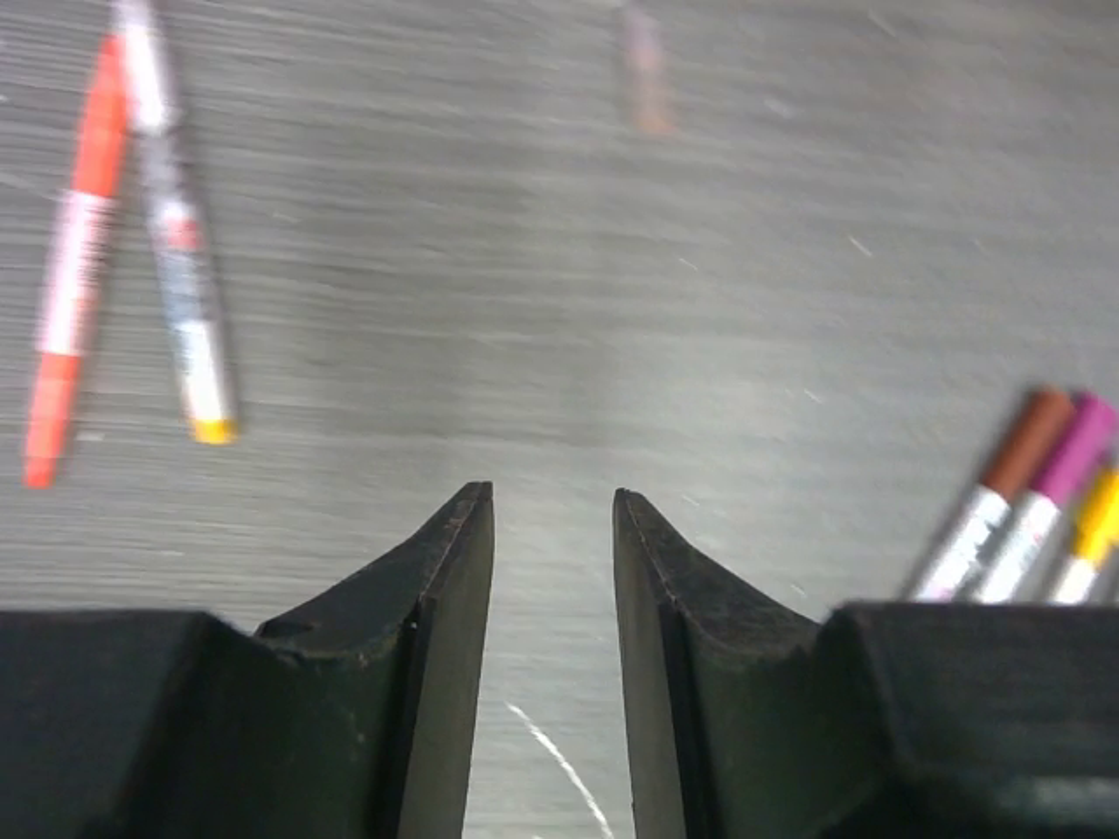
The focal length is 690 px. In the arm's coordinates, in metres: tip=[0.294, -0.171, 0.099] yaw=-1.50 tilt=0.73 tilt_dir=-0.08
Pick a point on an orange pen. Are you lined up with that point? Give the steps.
Orange pen: at (88, 205)
Where the gripper would land if lowered straight down: (519, 433)
Error right in the image ≈ -0.127 m
Error up in the image ≈ 0.070 m
Image right, in the arm's axes = (cos(yaw), sin(yaw)) = (cos(-1.50), sin(-1.50)) = (0.071, -0.997)
Image up, in the arm's axes = (-sin(yaw), cos(yaw)) = (0.997, 0.071)
Move = error right · image right + error up · image up = -0.127 · (0.071, -0.997) + 0.070 · (0.997, 0.071) = (0.061, 0.132) m
New position = tip + move = (0.294, -0.171) + (0.061, 0.132) = (0.355, -0.039) m
Distance to move = √(0.061² + 0.132²) = 0.145 m
Lined up (within 0.02 m)? 0.145 ≥ 0.02, so no
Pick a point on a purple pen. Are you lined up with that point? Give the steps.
Purple pen: at (1081, 446)
Where the gripper would land if lowered straight down: (519, 433)
Error right in the image ≈ 0.202 m
Error up in the image ≈ -0.005 m
Image right, in the arm's axes = (cos(yaw), sin(yaw)) = (cos(-1.50), sin(-1.50)) = (0.071, -0.997)
Image up, in the arm's axes = (-sin(yaw), cos(yaw)) = (0.997, 0.071)
Move = error right · image right + error up · image up = 0.202 · (0.071, -0.997) + (-0.005) · (0.997, 0.071) = (0.009, -0.202) m
New position = tip + move = (0.294, -0.171) + (0.009, -0.202) = (0.303, -0.373) m
Distance to move = √(0.009² + (-0.202)²) = 0.202 m
Lined up (within 0.02 m)? 0.202 ≥ 0.02, so no
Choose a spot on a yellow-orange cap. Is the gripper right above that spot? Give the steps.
Yellow-orange cap: at (1086, 546)
Where the gripper would land if lowered straight down: (519, 433)
Error right in the image ≈ 0.213 m
Error up in the image ≈ -0.044 m
Image right, in the arm's axes = (cos(yaw), sin(yaw)) = (cos(-1.50), sin(-1.50)) = (0.071, -0.997)
Image up, in the arm's axes = (-sin(yaw), cos(yaw)) = (0.997, 0.071)
Move = error right · image right + error up · image up = 0.213 · (0.071, -0.997) + (-0.044) · (0.997, 0.071) = (-0.029, -0.215) m
New position = tip + move = (0.294, -0.171) + (-0.029, -0.215) = (0.265, -0.386) m
Distance to move = √((-0.029)² + (-0.215)²) = 0.217 m
Lined up (within 0.02 m)? 0.217 ≥ 0.02, so no
